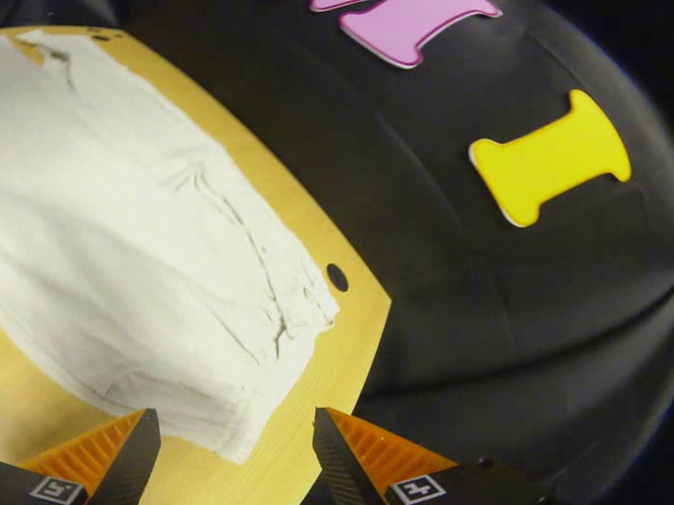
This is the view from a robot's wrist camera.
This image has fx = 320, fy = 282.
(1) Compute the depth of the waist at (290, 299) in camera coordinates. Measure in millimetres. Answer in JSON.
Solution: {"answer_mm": 369}
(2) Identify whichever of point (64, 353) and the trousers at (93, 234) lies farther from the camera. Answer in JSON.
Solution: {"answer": "trousers at (93, 234)"}
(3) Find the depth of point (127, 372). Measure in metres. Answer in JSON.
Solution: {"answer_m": 0.163}
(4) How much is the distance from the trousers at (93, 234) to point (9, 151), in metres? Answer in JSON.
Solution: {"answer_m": 0.147}
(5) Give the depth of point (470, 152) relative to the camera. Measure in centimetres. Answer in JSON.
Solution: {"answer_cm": 44.5}
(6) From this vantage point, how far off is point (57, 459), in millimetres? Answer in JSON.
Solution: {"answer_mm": 51}
